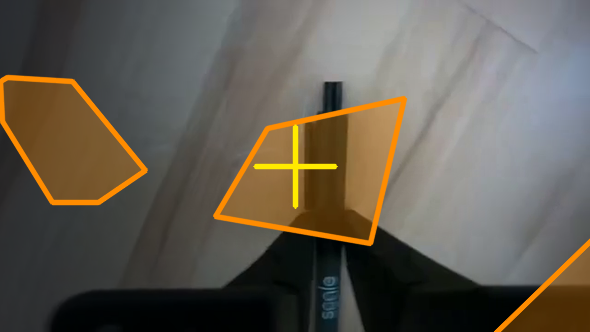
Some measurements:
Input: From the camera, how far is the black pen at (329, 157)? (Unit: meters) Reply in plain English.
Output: 0.077 m.
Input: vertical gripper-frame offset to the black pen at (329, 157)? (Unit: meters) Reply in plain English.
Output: A correction of 0.032 m up.
